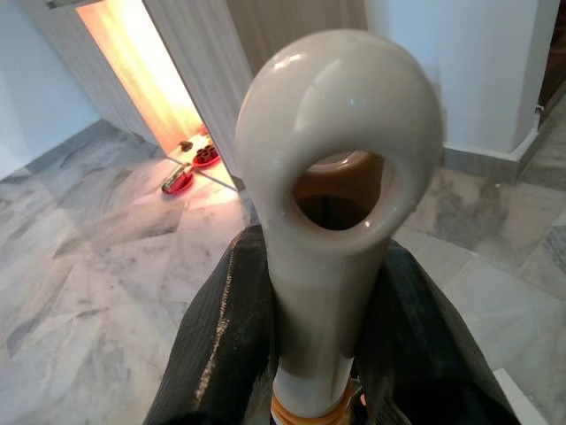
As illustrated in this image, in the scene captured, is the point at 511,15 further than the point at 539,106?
No

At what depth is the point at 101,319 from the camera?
46.45 inches

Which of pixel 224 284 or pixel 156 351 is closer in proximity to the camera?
pixel 224 284

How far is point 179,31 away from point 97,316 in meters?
0.934

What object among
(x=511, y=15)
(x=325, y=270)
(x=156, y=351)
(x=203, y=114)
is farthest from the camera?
(x=203, y=114)

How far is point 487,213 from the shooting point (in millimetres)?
1025

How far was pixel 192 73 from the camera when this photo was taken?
1.121 metres

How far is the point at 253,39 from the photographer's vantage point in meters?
0.883

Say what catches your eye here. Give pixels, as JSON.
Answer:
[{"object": "red dish", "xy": [179, 180]}, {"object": "cream broom handle", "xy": [332, 213]}]

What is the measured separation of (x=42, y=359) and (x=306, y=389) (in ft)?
4.452

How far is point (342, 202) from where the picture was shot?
2.64 inches

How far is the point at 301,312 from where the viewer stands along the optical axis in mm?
68

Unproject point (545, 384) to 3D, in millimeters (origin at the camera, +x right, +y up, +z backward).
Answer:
(547, -364, -754)

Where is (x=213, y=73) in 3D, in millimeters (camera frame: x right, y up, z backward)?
(-203, 393, -1033)

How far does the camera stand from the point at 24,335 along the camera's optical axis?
4.052 ft

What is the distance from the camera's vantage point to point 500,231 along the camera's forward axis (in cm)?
97.0

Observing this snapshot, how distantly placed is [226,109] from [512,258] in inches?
35.24

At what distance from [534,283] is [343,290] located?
3.299ft
